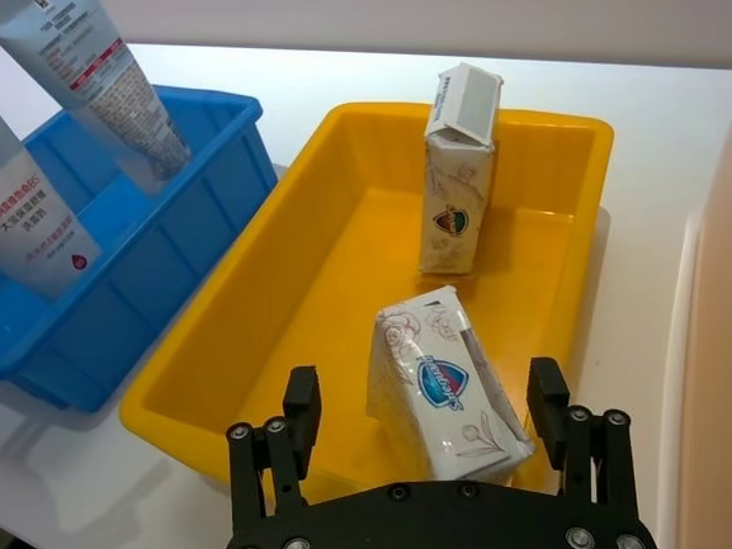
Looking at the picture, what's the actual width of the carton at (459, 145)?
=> About 0.032 m.
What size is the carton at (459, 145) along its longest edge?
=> Roughly 0.116 m at its longest.
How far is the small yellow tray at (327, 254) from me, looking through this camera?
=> 0.341 m from the camera.
